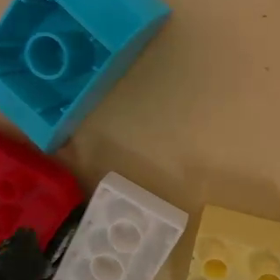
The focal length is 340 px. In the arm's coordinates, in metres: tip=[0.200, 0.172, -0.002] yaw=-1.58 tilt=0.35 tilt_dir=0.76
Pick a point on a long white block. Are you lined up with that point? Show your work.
Long white block: pixel (114, 246)
Where the gripper would land: (207, 213)
Error right in the picture ≈ -0.031 m
Error up in the picture ≈ -0.012 m
Picture right, in the arm's axes = (cos(yaw), sin(yaw)) = (cos(-1.58), sin(-1.58)) = (-0.009, -1.000)
Picture up, in the arm's axes = (-sin(yaw), cos(yaw)) = (1.000, -0.009)
Move = error right * picture right + error up * picture up = -0.031 * (-0.009, -1.000) + (-0.012) * (1.000, -0.009) = (-0.012, 0.031) m
Target = tip + move = (0.200, 0.172) + (-0.012, 0.031) = (0.188, 0.203) m
Distance to move = sqrt((-0.012)^2 + 0.031^2) = 0.033 m
Lined up (within 0.02 m)? 0.033 >= 0.02, so no
